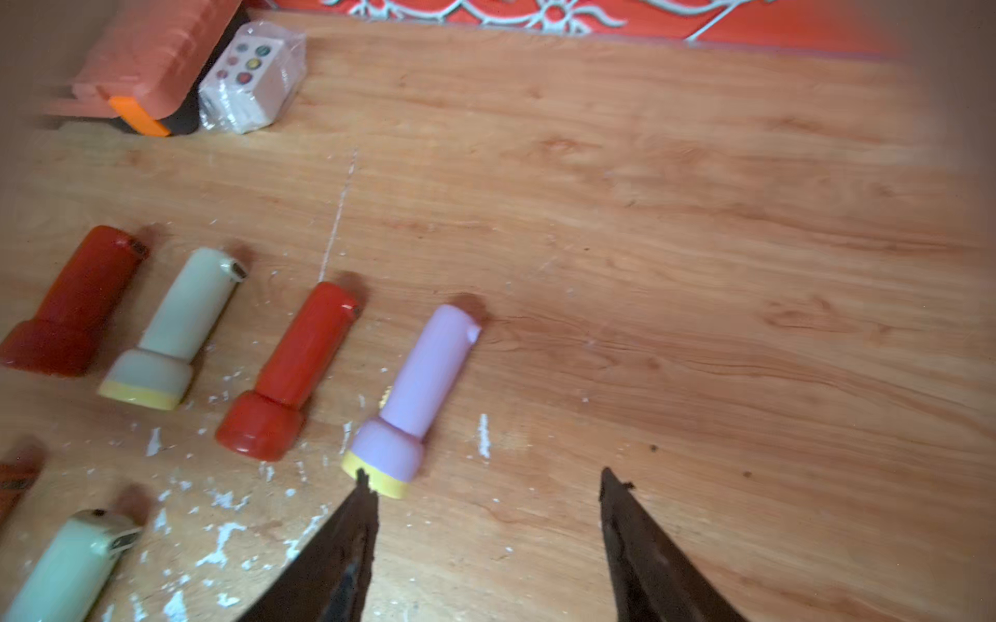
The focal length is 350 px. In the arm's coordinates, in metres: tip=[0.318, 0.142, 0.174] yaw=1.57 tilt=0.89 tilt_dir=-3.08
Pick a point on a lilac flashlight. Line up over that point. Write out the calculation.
Lilac flashlight: pixel (426, 377)
Where the gripper would land: (507, 484)
Error right in the image ≈ -0.053 m
Error up in the image ≈ 0.064 m
Image right, in the arm's axes = (cos(yaw), sin(yaw)) = (cos(1.57), sin(1.57)) = (0.001, 1.000)
Image up, in the arm's axes = (-sin(yaw), cos(yaw)) = (-1.000, 0.001)
Move = error right × image right + error up × image up = -0.053 × (0.001, 1.000) + 0.064 × (-1.000, 0.001) = (-0.064, -0.053) m
Goal = tip + move = (0.318, 0.142) + (-0.064, -0.053) = (0.254, 0.089) m
Length of the move = √((-0.064)² + (-0.053)²) = 0.083 m
Lined up before the move (within 0.02 m)? 0.083 ≥ 0.02, so no
